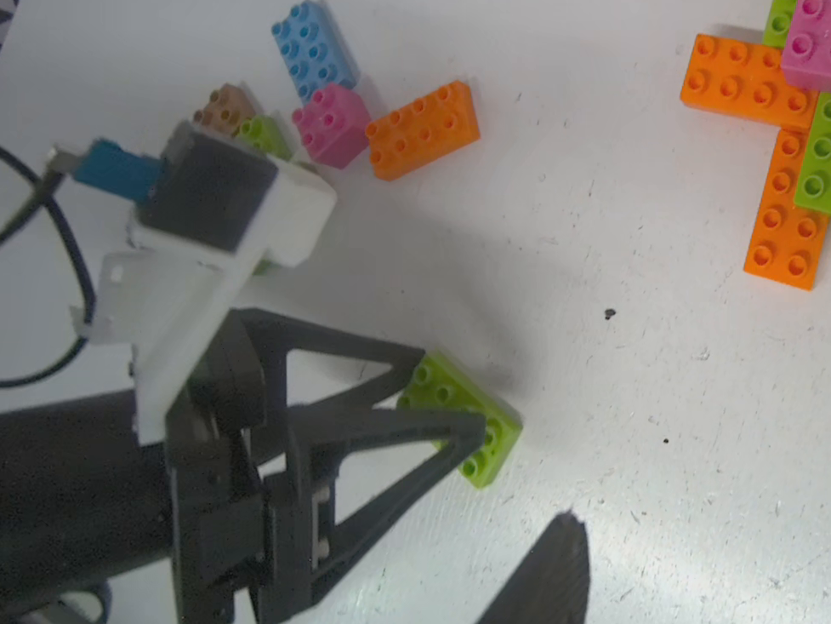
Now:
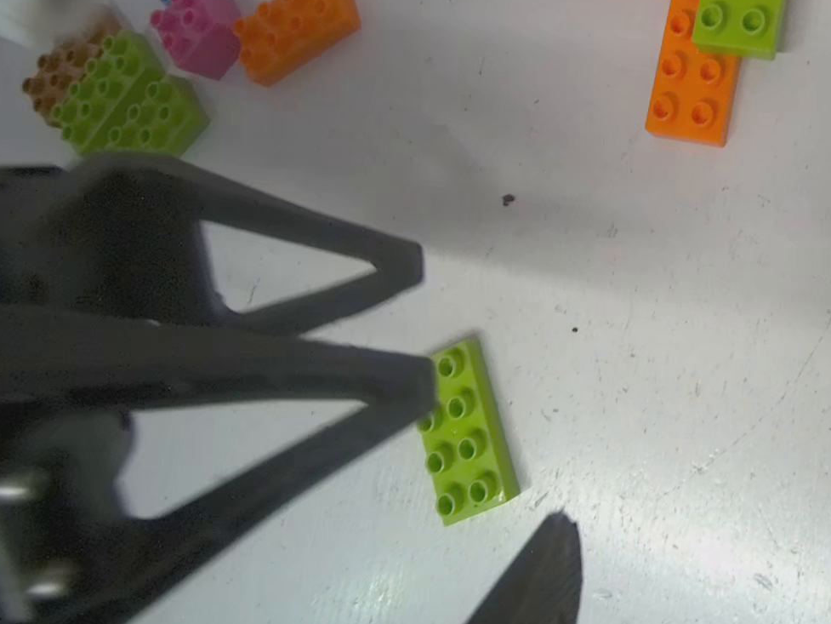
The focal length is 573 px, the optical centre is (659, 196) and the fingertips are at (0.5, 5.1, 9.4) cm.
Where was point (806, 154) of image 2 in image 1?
out of view
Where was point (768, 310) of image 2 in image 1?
out of view
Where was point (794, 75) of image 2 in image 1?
out of view
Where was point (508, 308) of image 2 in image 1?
[604, 414]
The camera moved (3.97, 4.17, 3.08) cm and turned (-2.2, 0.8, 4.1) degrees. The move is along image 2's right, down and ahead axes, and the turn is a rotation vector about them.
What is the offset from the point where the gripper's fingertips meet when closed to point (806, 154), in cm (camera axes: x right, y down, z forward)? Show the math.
Match in image 1: out of view, so can't triangulate
Depth by eye ~ 20.9 cm
Right of the camera = (x - centre x) * depth / focal length = (806 - 659) * 20.9 / 573 = 5.4 cm
Down from the camera = (y - centre y) * depth / focal length = (154 - 196) * 20.9 / 573 = -1.5 cm
Offset = (right, down, depth) - fingertips = (5.4, -1.5, 20.9) - (0.5, 5.1, 9.4) = (4.9, -6.6, 11.5) cm
Between the fingers? no
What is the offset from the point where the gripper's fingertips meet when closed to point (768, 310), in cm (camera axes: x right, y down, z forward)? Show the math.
Match in image 1: out of view, so can't triangulate
Depth by eye ~ 20.8 cm
Right of the camera ~ 4.0 cm
Down from the camera ~ 3.8 cm
Offset = (right, down, depth) - fingertips = (4.0, 3.8, 20.8) - (0.5, 5.1, 9.4) = (3.5, -1.3, 11.4) cm
Between the fingers? no
